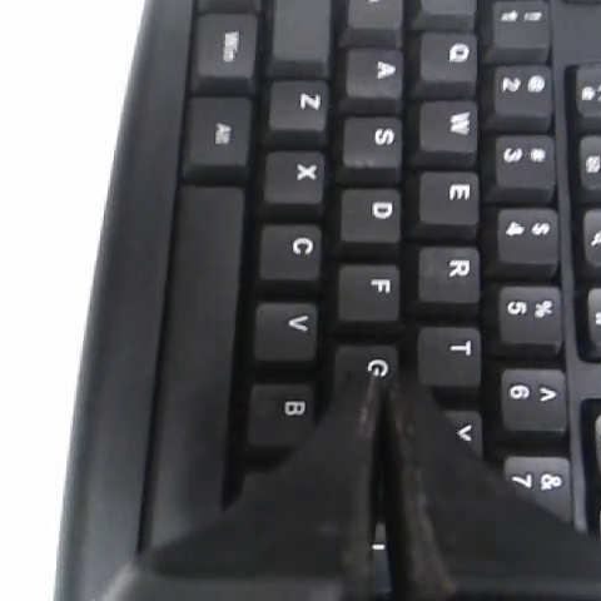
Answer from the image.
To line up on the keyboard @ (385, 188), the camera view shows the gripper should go up.
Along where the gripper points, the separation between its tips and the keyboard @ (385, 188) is 0.05 metres.
